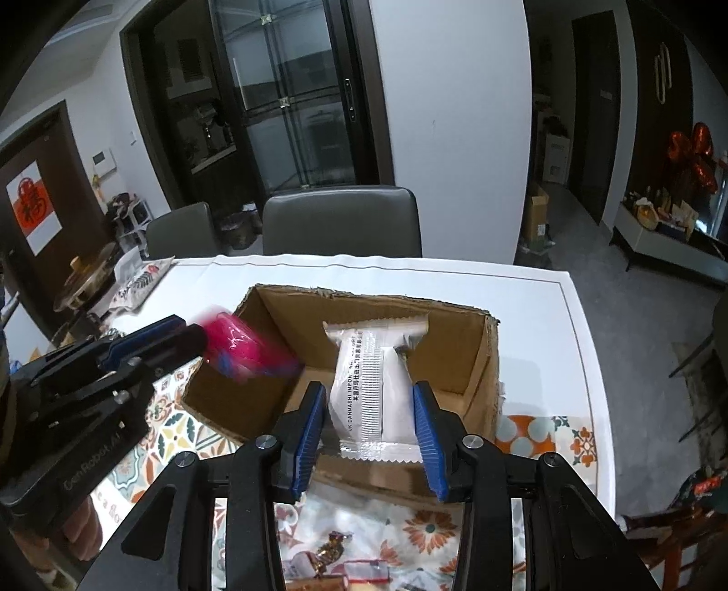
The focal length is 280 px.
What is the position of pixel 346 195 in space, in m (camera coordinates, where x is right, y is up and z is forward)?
(-0.045, 0.248, 0.552)

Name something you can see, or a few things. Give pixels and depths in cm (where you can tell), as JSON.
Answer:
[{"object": "cardboard box", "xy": [482, 373]}, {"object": "white packet", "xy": [371, 387], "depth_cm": 11.0}]

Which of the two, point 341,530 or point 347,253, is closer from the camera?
point 341,530

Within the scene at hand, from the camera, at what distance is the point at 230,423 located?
9.59 inches

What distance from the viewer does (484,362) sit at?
208 mm

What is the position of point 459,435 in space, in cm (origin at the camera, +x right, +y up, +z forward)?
(2.8, -3.8, 7.8)

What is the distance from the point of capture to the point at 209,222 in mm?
732

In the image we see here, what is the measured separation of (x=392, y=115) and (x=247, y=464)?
3.989 feet

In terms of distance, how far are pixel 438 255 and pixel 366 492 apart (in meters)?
1.359

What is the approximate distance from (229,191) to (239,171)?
23.9 centimetres

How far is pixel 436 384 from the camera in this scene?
307mm

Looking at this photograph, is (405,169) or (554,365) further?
(405,169)

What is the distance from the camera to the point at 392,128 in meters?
0.974

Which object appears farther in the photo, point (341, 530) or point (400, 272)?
point (400, 272)

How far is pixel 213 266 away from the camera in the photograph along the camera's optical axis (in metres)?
0.628

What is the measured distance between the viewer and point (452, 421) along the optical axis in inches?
3.41

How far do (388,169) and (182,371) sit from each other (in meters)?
1.107

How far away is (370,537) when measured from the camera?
0.218 meters
